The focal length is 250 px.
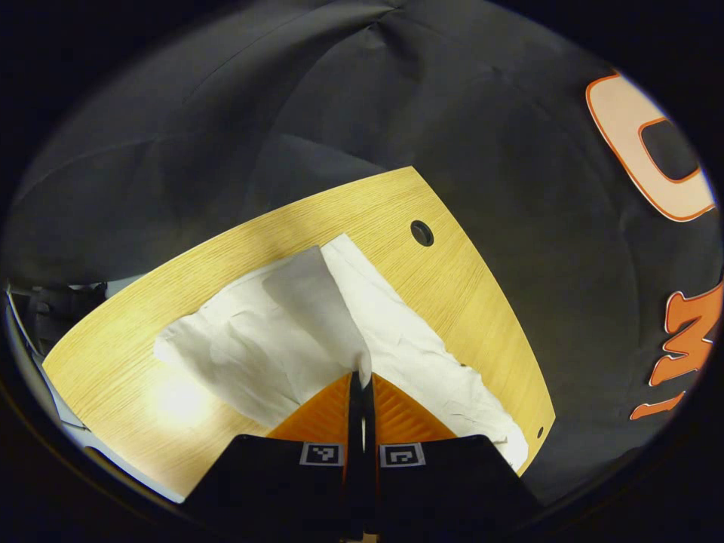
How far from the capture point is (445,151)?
0.424 meters

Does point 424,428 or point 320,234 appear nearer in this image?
point 424,428

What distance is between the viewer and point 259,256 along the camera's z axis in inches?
10.99

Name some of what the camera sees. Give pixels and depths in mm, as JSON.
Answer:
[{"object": "white trousers", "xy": [271, 339], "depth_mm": 225}]

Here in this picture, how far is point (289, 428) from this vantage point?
0.255ft

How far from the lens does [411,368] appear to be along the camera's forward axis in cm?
32.6

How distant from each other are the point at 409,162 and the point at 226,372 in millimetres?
578

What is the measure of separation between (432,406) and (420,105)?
0.615m

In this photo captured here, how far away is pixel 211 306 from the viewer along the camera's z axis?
216 mm

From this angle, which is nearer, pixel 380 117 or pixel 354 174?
pixel 380 117

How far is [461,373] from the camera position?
0.362m

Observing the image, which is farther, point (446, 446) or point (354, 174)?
point (354, 174)

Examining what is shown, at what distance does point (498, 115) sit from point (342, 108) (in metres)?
0.304

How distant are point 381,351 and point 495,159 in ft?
1.408

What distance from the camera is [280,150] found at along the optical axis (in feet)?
1.522

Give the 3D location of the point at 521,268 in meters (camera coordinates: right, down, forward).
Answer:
(0.355, -0.009, 0.454)

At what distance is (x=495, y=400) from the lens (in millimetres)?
387

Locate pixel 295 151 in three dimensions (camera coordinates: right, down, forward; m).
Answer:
(-0.153, -0.314, 0.479)
